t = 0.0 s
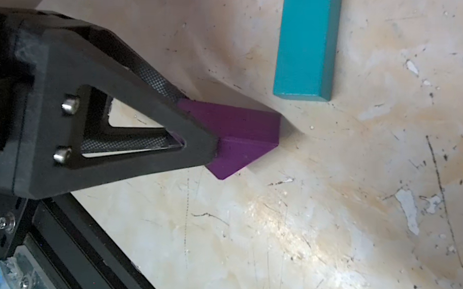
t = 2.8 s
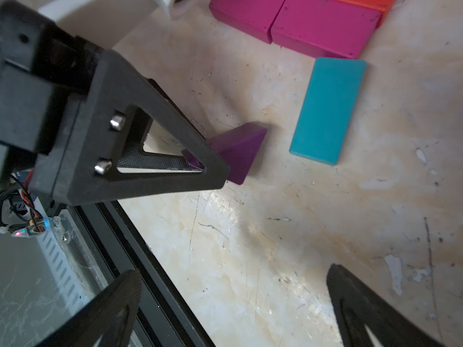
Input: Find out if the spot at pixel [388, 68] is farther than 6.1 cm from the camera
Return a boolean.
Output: True
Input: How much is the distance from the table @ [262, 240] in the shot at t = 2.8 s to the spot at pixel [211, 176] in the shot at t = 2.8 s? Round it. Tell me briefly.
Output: Somewhere around 7 cm.
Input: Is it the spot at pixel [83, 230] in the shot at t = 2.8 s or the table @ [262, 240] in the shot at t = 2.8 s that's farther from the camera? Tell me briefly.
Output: The spot at pixel [83, 230] in the shot at t = 2.8 s is deeper.
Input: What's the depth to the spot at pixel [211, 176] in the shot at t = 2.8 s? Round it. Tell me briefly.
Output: 12 cm from the camera.
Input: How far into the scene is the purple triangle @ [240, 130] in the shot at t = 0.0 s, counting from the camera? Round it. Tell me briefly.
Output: The depth is 19 cm.
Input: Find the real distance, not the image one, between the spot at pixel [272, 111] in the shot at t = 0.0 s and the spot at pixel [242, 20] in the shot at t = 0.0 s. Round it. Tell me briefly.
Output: Looks like 6 cm.
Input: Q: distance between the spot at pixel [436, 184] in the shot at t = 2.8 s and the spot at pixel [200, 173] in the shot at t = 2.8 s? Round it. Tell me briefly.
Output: ~14 cm
